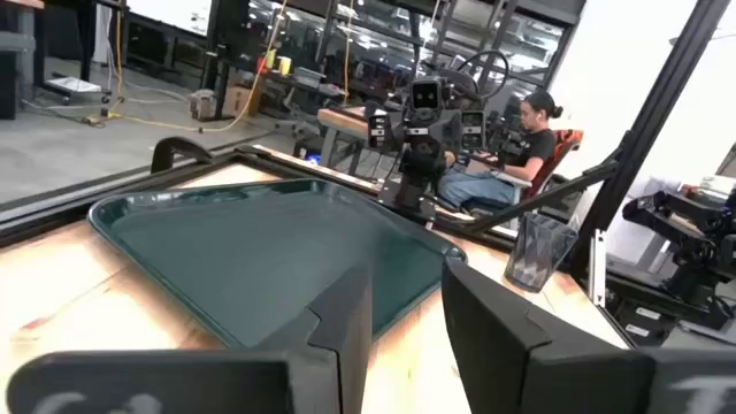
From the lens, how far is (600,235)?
29.01 inches

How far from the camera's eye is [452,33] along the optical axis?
14.244 feet

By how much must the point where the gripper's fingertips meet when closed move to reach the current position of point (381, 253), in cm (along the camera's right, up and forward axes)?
(0.5, -4.7, 47.6)

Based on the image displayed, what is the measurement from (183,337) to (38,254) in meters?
0.18

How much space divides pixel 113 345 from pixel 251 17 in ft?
15.43

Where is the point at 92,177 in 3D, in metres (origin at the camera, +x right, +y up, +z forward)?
(-1.822, 0.221, 2.410)

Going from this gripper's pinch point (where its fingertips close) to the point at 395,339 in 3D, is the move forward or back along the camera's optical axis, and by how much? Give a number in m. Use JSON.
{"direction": "forward", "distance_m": 0.288}

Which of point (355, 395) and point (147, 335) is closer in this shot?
point (355, 395)

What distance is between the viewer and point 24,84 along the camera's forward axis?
10.185ft

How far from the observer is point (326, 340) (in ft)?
0.20

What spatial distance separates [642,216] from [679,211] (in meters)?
0.07

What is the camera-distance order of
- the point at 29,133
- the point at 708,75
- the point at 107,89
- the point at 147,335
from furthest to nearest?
1. the point at 107,89
2. the point at 708,75
3. the point at 29,133
4. the point at 147,335

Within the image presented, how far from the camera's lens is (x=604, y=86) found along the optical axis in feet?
13.15

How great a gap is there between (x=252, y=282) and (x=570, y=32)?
493.4cm

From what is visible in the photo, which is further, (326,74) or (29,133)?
(326,74)

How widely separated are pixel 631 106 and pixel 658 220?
392.5cm

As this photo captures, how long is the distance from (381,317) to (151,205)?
0.34 m

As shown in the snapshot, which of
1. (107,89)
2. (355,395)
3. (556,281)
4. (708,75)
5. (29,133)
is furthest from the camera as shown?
(107,89)

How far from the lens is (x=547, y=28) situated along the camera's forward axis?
4.27m

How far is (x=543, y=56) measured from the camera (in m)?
4.33

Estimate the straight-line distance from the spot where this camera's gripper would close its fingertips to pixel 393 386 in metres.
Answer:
0.27

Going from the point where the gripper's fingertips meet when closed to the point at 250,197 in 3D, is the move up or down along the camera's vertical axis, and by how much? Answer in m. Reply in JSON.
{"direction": "up", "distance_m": 0.043}

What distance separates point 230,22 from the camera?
4.14 meters

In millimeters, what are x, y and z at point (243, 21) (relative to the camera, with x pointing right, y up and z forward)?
(-1456, 2163, 4204)

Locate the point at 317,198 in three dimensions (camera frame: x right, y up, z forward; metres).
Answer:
(-0.104, 0.026, 0.730)

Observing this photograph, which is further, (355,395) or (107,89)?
(107,89)

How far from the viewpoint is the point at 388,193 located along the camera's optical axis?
2.627 feet
